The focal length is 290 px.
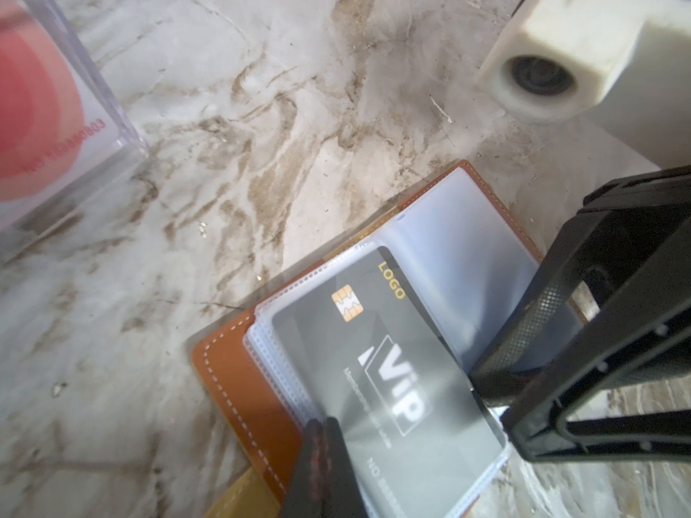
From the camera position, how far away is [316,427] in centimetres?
8.6

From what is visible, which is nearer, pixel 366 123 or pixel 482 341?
pixel 482 341

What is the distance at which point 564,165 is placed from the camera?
0.197 m

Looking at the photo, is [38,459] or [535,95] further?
[535,95]

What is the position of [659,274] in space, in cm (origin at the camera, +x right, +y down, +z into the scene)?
(8.2, 0.4, 8.4)

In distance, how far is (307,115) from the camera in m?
0.142

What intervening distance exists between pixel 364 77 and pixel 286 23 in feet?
0.157

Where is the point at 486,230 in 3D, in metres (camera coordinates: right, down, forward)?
(0.067, -0.012, 0.148)

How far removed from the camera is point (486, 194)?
157 millimetres

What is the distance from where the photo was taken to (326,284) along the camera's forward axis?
0.109 m

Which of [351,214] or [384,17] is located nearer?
[351,214]

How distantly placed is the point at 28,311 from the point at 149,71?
9.9 cm

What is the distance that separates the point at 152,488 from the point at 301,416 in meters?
0.048

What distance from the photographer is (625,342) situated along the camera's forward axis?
0.265ft

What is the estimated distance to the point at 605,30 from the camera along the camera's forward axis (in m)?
0.080

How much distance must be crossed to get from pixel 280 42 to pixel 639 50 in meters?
0.137

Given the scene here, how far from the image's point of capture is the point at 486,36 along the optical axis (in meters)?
0.212

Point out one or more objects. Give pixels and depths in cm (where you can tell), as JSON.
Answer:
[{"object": "clear plastic case", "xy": [2, 112]}, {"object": "tan leather card holder", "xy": [244, 381], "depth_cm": 9.5}]
